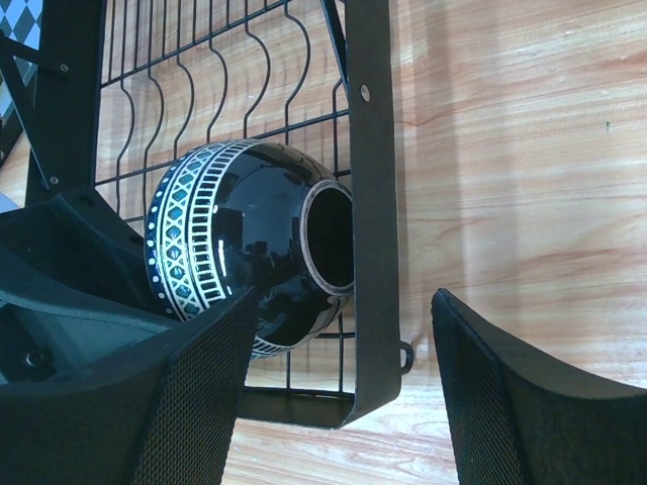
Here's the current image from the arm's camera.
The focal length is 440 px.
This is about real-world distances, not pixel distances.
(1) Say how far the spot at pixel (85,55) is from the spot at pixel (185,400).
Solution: 15.7 inches
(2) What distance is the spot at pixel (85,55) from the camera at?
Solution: 15.4 inches
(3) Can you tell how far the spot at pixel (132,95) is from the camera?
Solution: 16.4 inches
